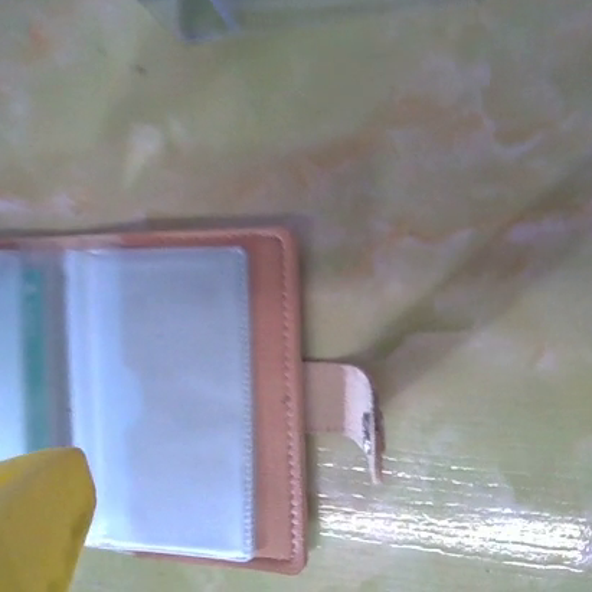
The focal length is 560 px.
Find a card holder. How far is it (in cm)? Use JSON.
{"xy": [141, 347], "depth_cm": 18.2}
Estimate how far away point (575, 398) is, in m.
0.16
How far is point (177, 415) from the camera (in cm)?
17.9
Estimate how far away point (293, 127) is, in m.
0.17
